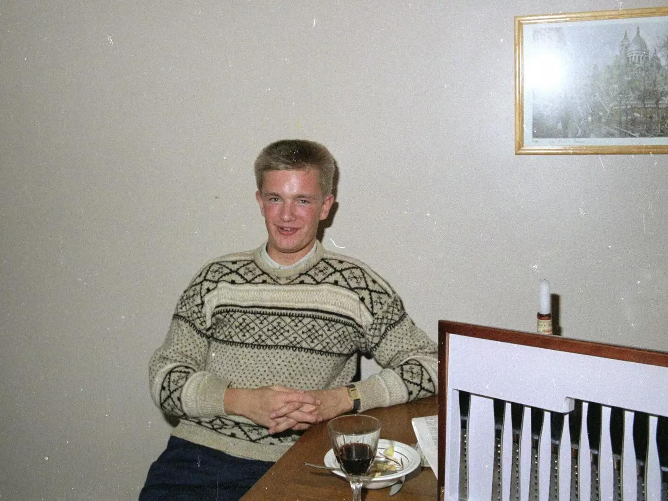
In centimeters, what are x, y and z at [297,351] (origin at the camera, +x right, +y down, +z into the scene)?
(-9, 26, 167)

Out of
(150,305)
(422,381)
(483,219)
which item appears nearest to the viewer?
(422,381)

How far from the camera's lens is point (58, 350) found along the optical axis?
239 centimetres

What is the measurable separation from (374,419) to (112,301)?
1.53 meters

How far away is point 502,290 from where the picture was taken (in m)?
1.88

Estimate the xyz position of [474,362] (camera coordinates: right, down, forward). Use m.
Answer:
(0.19, 0.15, 0.89)

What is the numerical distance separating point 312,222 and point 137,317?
868 mm

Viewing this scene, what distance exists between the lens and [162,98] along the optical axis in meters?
2.14

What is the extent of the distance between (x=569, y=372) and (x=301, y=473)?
1.69ft

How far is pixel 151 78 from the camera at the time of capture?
215cm

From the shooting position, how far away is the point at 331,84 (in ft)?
6.42

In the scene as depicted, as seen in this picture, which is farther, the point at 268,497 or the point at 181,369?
the point at 181,369

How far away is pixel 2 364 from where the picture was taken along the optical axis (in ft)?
8.14

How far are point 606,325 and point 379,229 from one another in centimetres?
70

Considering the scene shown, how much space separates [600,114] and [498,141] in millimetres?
273

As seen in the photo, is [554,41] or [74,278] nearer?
[554,41]

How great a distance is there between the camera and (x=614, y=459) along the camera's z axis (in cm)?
80

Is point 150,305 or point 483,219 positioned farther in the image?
point 150,305

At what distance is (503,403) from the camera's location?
87cm

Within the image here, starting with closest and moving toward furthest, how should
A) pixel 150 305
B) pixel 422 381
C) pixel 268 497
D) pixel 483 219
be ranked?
pixel 268 497 < pixel 422 381 < pixel 483 219 < pixel 150 305

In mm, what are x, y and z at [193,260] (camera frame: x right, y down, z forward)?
(-464, 34, 2165)

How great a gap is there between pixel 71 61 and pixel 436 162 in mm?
1307

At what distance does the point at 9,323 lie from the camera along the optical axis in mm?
2446
